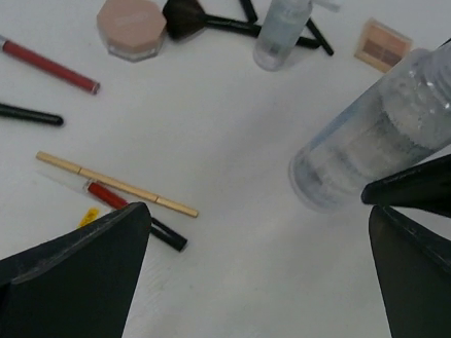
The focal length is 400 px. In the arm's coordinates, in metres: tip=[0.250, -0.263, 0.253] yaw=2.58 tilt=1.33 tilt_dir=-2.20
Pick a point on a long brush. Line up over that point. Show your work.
Long brush: pixel (187, 19)
Going straight down, the gripper lands at: (191, 293)
Gap right in the image ≈ -0.034 m
Gap up in the image ≈ 0.286 m
Image right, in the arm's axes = (cos(yaw), sin(yaw)) = (cos(2.58), sin(2.58)) = (-0.846, 0.533)
Image up, in the arm's axes = (-sin(yaw), cos(yaw)) = (-0.533, -0.846)
Move = gap right × image right + gap up × image up = -0.034 × (-0.846, 0.533) + 0.286 × (-0.533, -0.846) = (-0.124, -0.260) m
Goal = tip + move = (0.250, -0.263) + (-0.124, -0.260) = (0.126, -0.523) m
Distance to move = √((-0.124)² + (-0.260)²) = 0.288 m
Already lined up (within 0.02 m)? 0.288 ≥ 0.02, so no
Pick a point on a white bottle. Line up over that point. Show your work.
White bottle: pixel (290, 8)
Going straight down, the gripper lands at: (191, 293)
Gap right in the image ≈ 0.059 m
Gap up in the image ≈ 0.250 m
Image right, in the arm's axes = (cos(yaw), sin(yaw)) = (cos(2.58), sin(2.58)) = (-0.846, 0.533)
Image up, in the arm's axes = (-sin(yaw), cos(yaw)) = (-0.533, -0.846)
Move = gap right × image right + gap up × image up = 0.059 × (-0.846, 0.533) + 0.250 × (-0.533, -0.846) = (-0.183, -0.180) m
Goal = tip + move = (0.250, -0.263) + (-0.183, -0.180) = (0.067, -0.443) m
Distance to move = √((-0.183)² + (-0.180)²) = 0.257 m
Already lined up (within 0.02 m)? 0.257 ≥ 0.02, so no
